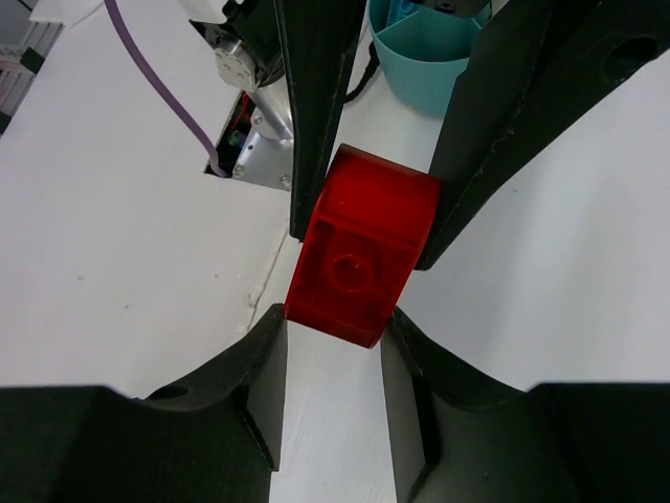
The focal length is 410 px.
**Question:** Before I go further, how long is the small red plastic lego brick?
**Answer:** about 57 mm

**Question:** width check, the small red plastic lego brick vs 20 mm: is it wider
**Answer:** yes

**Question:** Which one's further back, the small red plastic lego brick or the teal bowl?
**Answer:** the teal bowl

